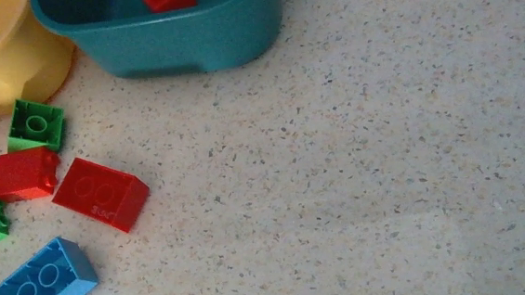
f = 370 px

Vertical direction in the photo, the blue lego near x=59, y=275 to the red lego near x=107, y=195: up.
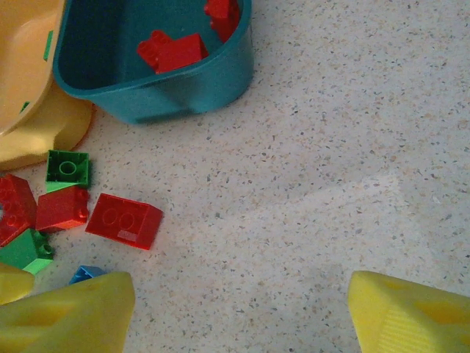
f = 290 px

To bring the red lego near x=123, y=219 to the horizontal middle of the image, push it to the right.
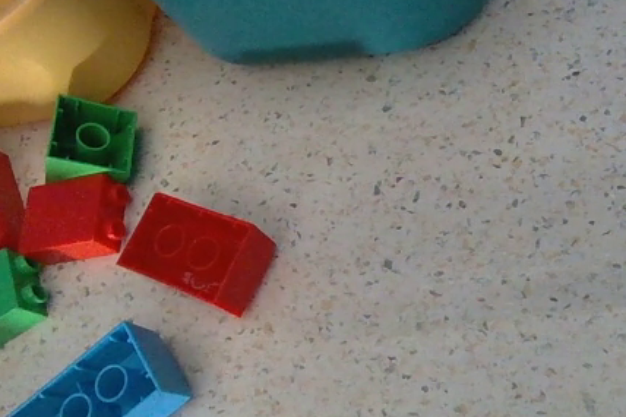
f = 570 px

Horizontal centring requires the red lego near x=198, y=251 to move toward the right.
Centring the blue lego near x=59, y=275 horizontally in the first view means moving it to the right.
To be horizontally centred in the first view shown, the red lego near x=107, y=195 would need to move right.
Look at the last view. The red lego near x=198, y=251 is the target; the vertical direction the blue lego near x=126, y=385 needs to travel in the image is up.
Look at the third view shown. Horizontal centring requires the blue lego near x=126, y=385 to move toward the right.
